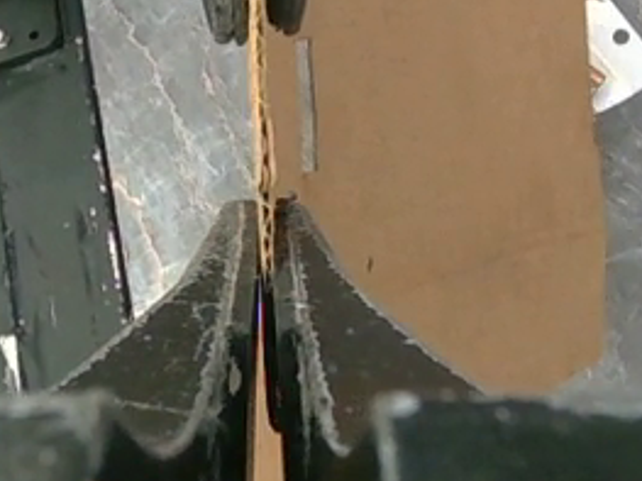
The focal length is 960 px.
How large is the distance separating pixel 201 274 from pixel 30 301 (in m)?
0.413

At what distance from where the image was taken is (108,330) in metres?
0.490

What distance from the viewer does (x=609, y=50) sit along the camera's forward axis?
0.473 metres

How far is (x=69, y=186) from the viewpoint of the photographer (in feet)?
1.689

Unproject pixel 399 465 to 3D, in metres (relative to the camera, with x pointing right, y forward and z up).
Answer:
(0.003, 0.035, -0.008)

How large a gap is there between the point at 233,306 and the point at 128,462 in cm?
6.5

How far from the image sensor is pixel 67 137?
20.58 inches

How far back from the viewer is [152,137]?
0.514 m

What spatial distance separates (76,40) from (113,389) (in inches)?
19.38

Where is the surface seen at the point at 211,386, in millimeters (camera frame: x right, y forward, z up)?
(-9, 82, -12)

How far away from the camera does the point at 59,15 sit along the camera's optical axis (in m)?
0.543

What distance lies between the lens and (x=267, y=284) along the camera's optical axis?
0.388ft

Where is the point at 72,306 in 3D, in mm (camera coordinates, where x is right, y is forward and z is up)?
(-129, 497, -33)

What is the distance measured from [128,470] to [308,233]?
9.3 centimetres

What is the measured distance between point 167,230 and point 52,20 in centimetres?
14.8

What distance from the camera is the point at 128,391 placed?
81 mm

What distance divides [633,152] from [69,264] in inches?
11.39

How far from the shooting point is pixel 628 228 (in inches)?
17.76
